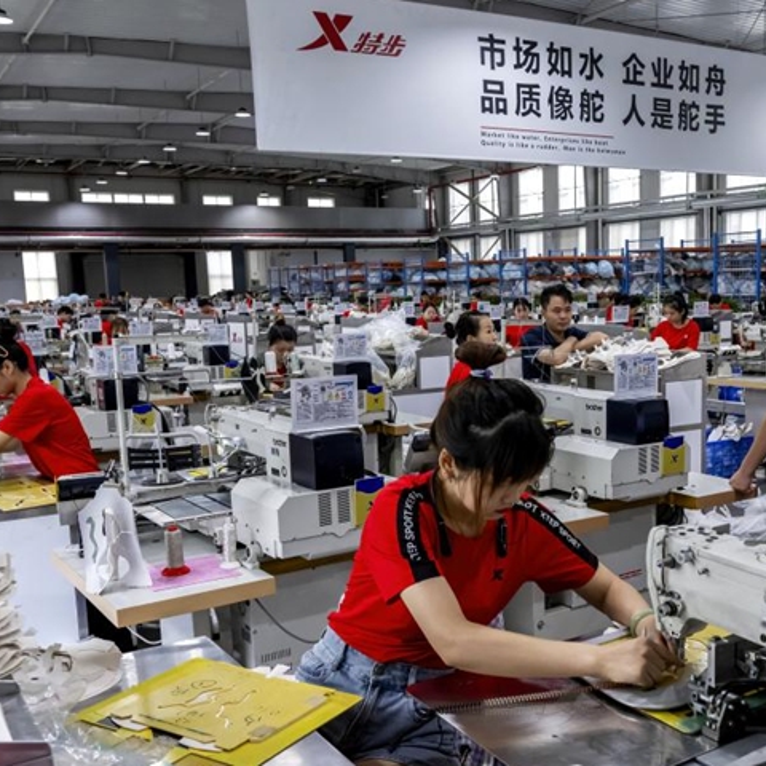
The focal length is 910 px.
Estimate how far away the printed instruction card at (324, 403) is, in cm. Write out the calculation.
Endpoints: (289, 403), (358, 403)
Real size ≈ 22.9 cm
Apparent size = 358 − 289 = 69 px
Depth = focal length × real size / apparent size = 910 × 22.9 / 69 = 302.0 cm
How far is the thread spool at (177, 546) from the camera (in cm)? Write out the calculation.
Endpoints: (168, 524), (178, 576)
Real size ≈ 16.4 cm
Apparent size = √((178 − 168)² + (576 − 524)²) = 53 px
Depth = focal length × real size / apparent size = 910 × 16.4 / 53 = 281.6 cm
